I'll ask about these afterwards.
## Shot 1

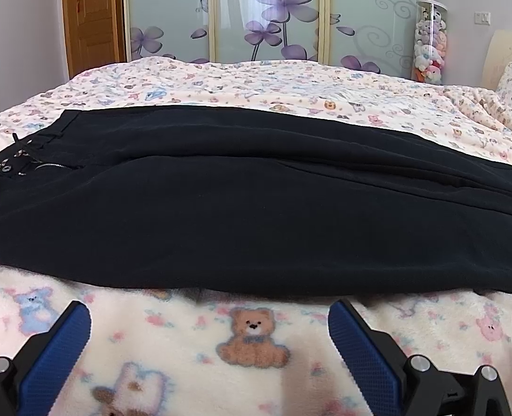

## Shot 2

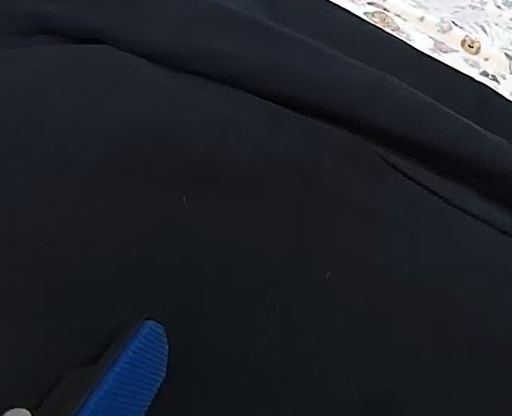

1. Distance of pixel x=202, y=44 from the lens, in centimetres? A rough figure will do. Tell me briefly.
22 centimeters.
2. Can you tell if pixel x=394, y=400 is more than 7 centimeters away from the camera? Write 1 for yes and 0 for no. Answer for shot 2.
1
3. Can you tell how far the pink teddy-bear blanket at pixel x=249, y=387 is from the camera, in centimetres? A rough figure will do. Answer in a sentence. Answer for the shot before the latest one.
It's about 11 centimeters away.
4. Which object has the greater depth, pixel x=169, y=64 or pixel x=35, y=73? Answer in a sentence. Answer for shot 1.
The more distant is pixel x=35, y=73.
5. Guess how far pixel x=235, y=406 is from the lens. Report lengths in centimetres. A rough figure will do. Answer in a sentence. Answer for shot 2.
I'd estimate 11 centimeters.
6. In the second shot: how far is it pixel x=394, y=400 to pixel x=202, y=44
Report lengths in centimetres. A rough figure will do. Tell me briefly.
Around 17 centimeters.
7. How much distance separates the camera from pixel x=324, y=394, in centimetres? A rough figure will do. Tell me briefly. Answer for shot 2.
Depth: 12 centimeters.
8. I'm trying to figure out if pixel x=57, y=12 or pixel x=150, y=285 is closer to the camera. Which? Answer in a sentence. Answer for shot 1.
Pixel x=150, y=285 is nearer.
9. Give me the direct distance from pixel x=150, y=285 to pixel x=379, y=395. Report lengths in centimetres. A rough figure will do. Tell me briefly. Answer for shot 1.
Looks like 13 centimeters.
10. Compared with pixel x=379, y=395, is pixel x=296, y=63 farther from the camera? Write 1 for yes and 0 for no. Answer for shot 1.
1
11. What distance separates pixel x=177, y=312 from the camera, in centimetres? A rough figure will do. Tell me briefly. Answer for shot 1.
Around 14 centimeters.
